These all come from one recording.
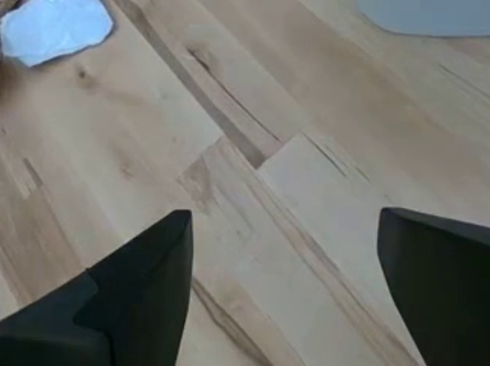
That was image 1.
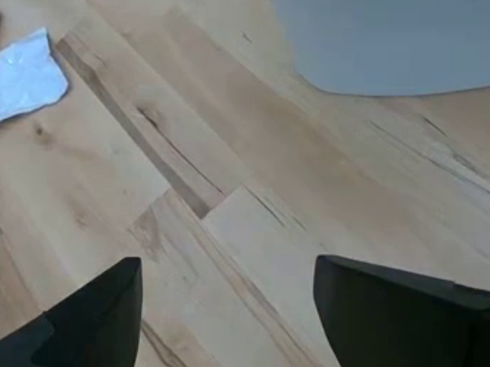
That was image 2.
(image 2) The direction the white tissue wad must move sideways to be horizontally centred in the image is right.
